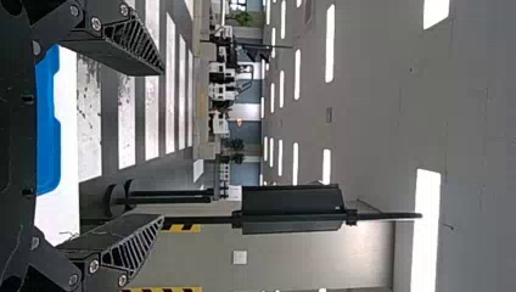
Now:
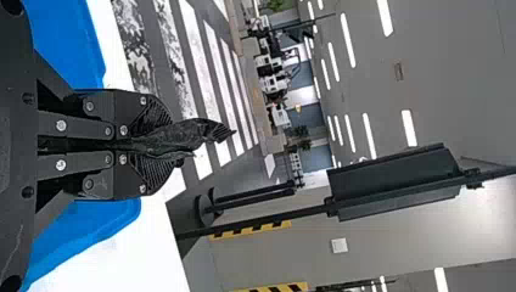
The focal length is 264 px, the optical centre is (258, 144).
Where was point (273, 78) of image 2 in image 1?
[222, 87]
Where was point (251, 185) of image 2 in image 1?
[173, 185]
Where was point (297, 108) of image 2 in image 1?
[238, 122]
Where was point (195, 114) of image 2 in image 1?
[132, 102]
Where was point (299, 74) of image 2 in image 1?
[249, 91]
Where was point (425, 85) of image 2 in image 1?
[345, 133]
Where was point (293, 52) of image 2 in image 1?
[248, 69]
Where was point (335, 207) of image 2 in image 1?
[240, 220]
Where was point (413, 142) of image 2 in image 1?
[327, 179]
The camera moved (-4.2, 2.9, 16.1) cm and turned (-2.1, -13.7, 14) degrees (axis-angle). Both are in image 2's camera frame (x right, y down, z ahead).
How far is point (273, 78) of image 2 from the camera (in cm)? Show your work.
In image 1: (222, 87)
Lens distortion: small
Without the rotation = (222, 87) rotated by (2.1, 13.7, -14) degrees = (271, 80)
Parallax in x = 271 - 273 = -2 px, too small to triangulate
Depth by eye ≈ 907.7 cm
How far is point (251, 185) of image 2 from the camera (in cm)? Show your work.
In image 1: (173, 185)
Lens distortion: small
Without the rotation = (173, 185) rotated by (2.1, 13.7, -14) degrees = (249, 185)
Parallax in x = 249 - 251 = -2 px, too small to triangulate
Depth by eye ≈ 462.2 cm
